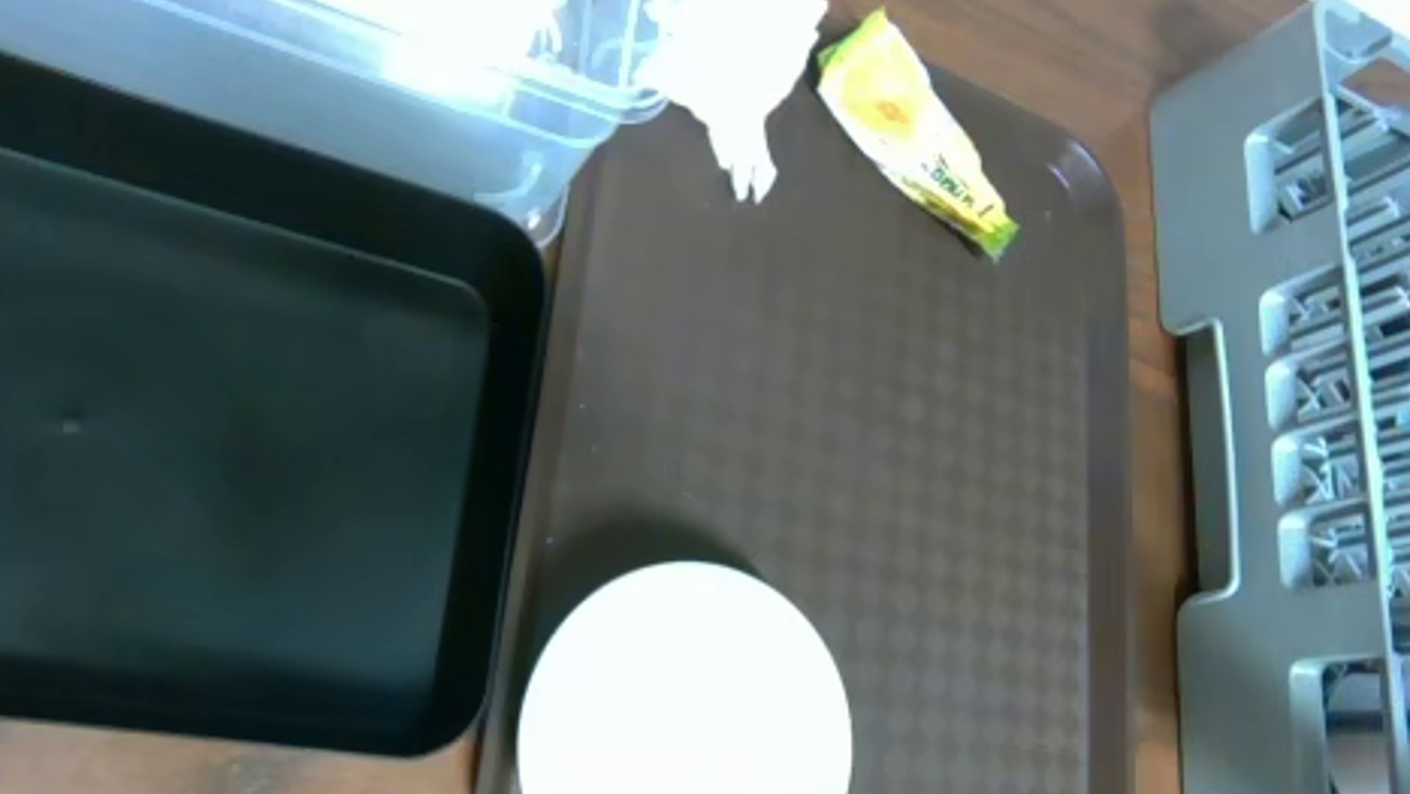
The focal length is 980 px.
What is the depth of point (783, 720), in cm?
35.7
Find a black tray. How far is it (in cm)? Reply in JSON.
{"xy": [137, 351], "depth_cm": 31.5}
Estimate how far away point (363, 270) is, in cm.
35.3
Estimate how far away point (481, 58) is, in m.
0.278
